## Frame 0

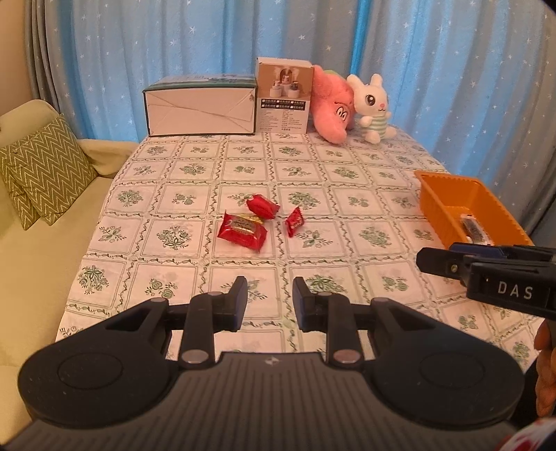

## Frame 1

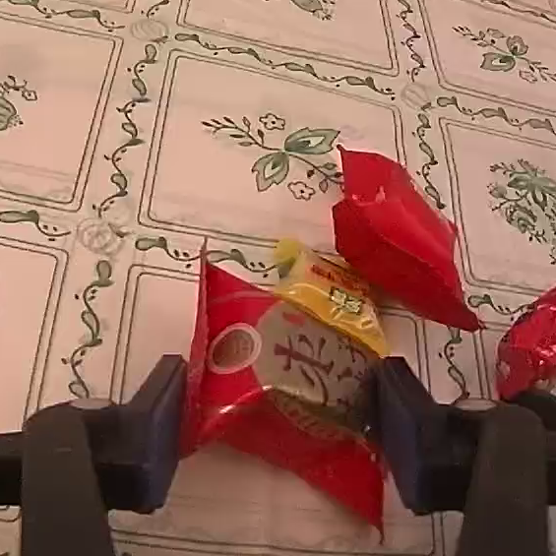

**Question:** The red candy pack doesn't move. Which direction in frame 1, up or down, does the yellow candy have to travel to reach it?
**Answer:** down

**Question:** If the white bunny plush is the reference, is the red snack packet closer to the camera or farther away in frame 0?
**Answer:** closer

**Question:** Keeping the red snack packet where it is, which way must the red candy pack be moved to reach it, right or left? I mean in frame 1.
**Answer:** right

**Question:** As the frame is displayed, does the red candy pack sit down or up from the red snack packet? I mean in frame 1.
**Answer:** down

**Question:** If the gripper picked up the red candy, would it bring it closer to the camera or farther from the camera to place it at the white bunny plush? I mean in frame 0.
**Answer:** farther

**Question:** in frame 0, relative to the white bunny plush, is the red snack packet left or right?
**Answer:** left

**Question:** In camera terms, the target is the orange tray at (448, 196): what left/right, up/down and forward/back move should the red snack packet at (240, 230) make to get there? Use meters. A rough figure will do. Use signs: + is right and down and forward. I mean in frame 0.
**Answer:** (0.42, -0.06, 0.12)

